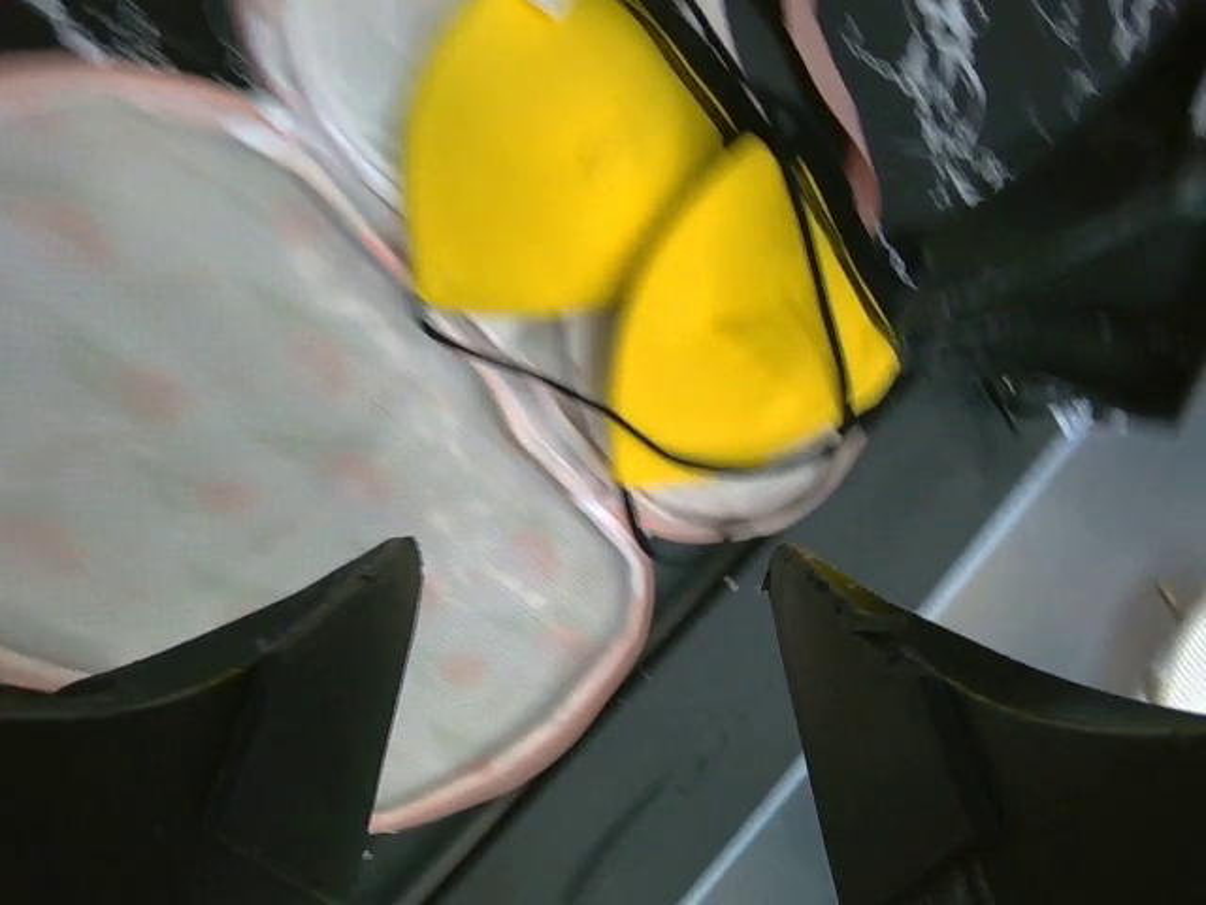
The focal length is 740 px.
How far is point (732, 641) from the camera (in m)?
0.374
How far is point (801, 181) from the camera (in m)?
0.293
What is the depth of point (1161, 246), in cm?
18.9
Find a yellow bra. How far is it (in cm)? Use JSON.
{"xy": [575, 183], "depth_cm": 26.0}
